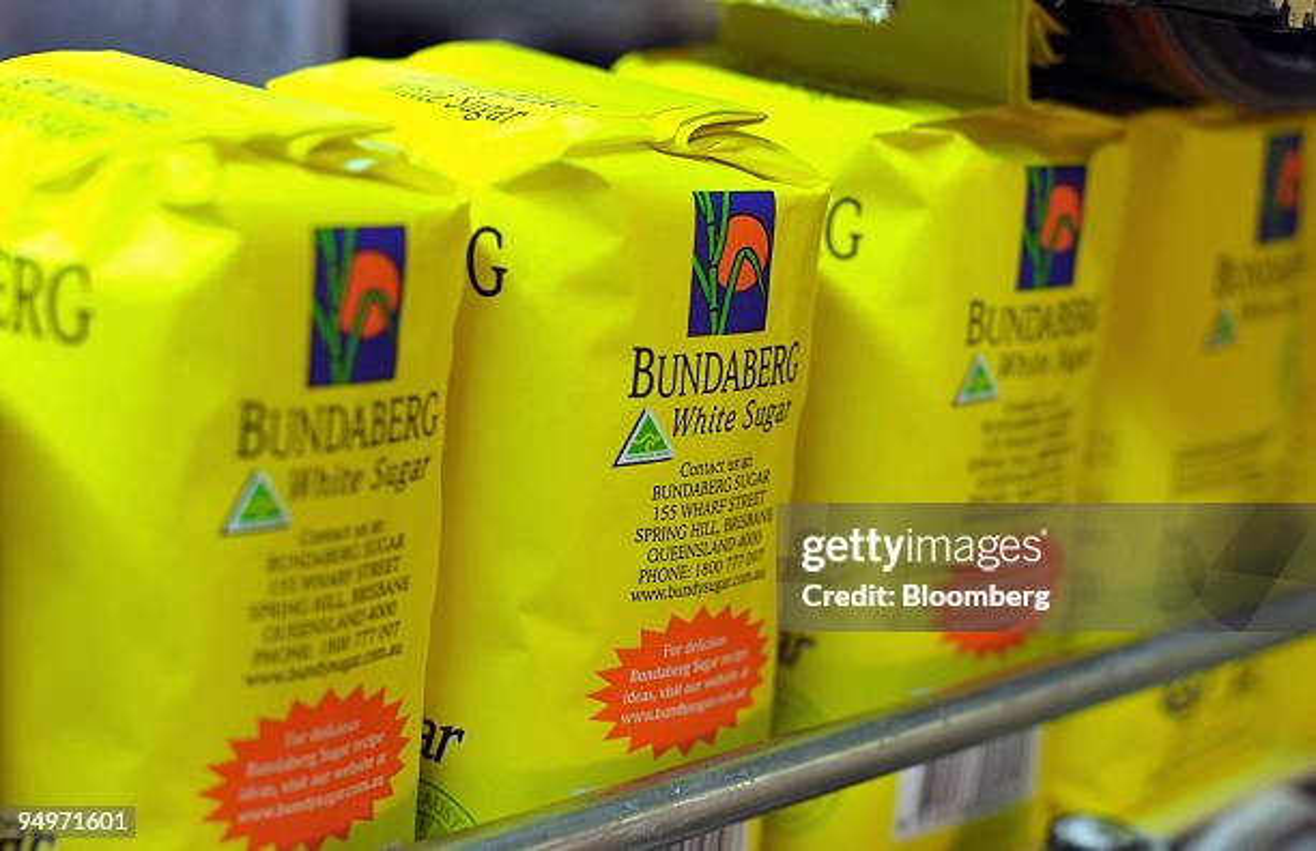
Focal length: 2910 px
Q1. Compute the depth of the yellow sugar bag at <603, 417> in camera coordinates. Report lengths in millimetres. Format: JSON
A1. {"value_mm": 619}

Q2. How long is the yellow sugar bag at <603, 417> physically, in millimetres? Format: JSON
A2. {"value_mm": 155}

